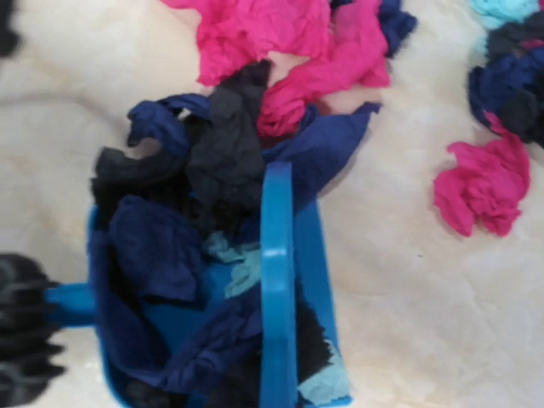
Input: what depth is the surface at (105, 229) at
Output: 18.9 cm
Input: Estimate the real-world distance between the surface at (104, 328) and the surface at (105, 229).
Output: 4.5 cm
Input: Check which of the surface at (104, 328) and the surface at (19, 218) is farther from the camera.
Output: The surface at (19, 218)
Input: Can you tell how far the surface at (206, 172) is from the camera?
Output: 17.9 cm
